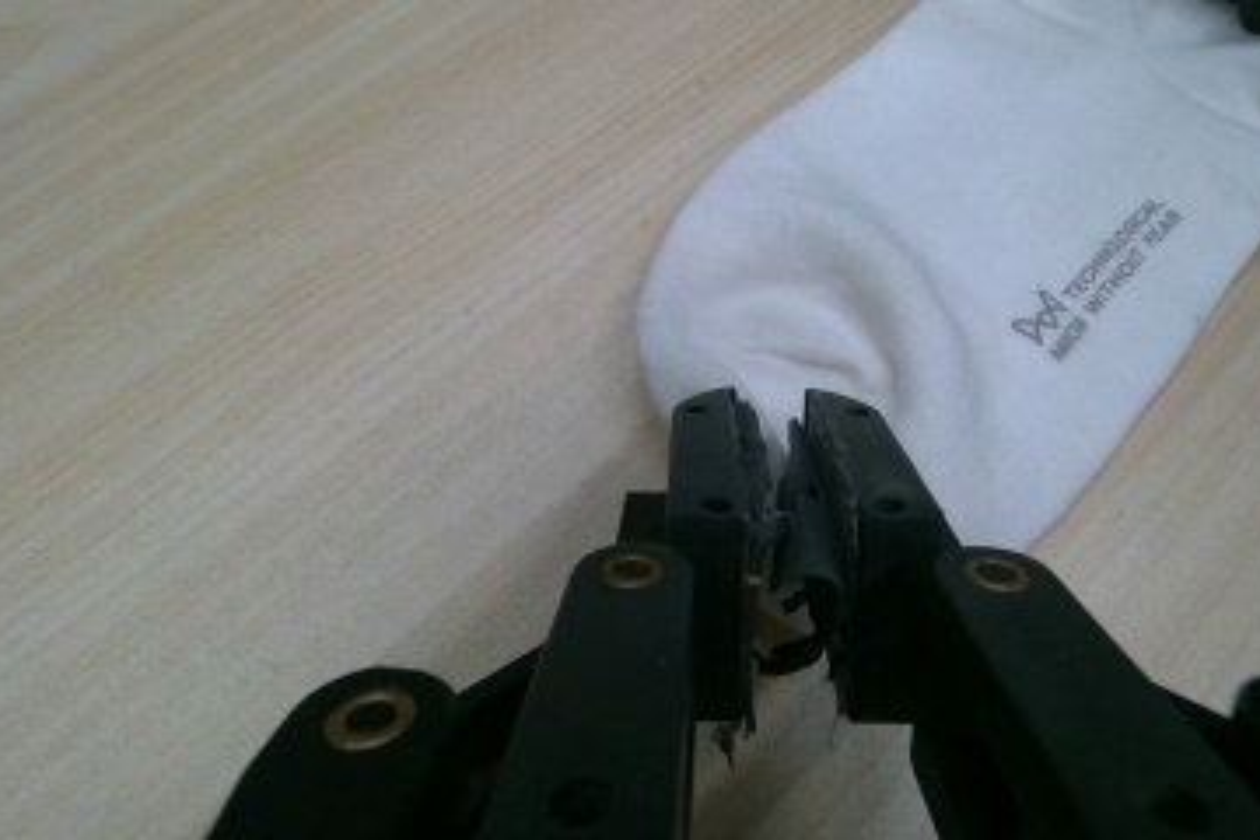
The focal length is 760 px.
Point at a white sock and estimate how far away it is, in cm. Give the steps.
Pixel: (960, 250)
Edge pixels: (850, 68), (1179, 362)
Span in the image = √((1179 − 850)² + (362 − 68)²) = 441 px
Physical span ≈ 8.1 cm
Distance from the camera = focal length × physical span / span in the image = 760 × 8.1 / 441 = 14.0 cm
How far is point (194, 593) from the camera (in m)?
0.102
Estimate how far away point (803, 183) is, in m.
0.122
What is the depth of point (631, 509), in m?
0.087
